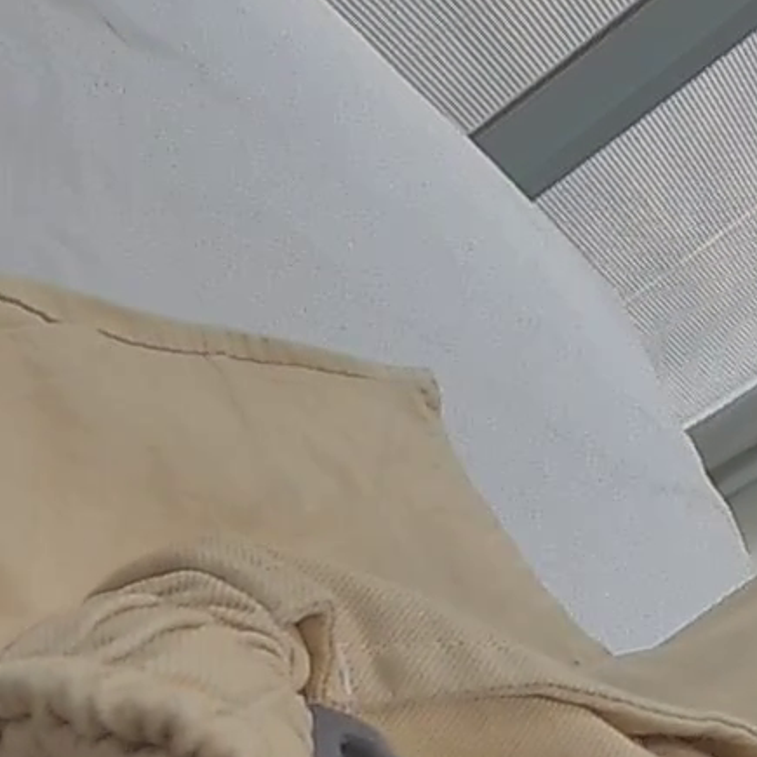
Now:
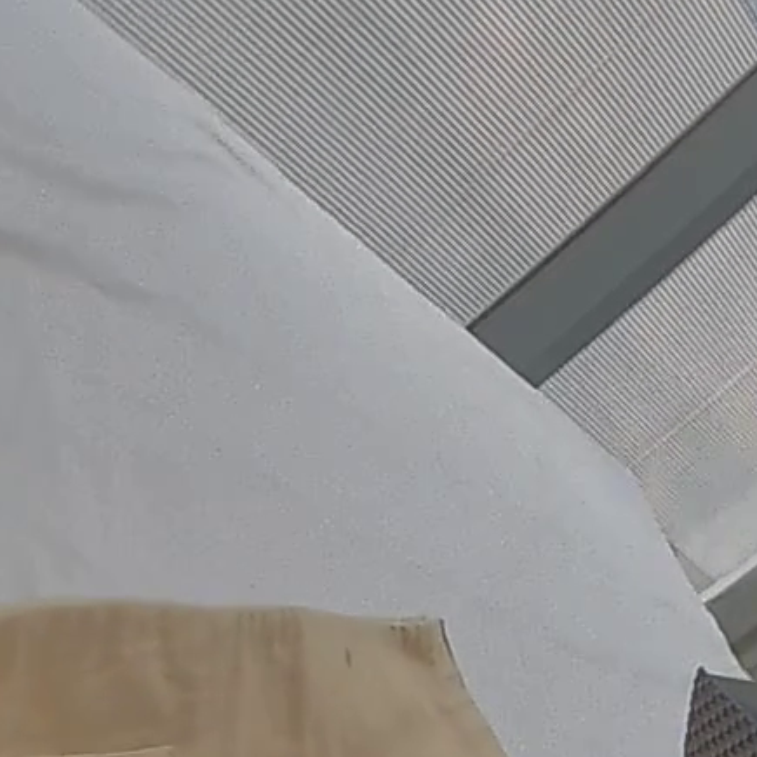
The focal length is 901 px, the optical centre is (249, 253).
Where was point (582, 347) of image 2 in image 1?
[567, 174]
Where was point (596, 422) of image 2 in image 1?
[582, 246]
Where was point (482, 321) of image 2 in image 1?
[477, 134]
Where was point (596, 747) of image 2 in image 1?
[578, 531]
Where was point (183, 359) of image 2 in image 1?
[193, 116]
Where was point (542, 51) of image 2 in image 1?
out of view
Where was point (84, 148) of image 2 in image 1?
out of view
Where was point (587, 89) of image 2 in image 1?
out of view
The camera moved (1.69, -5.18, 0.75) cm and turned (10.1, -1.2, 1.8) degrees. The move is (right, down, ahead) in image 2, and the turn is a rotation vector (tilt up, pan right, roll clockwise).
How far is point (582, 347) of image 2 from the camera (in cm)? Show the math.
In image 1: (567, 174)
Lens distortion: too large to triangulate
Depth ≈ 147.5 cm
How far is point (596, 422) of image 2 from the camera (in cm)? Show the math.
In image 1: (582, 246)
Lens distortion: too large to triangulate
Depth ≈ 159.7 cm
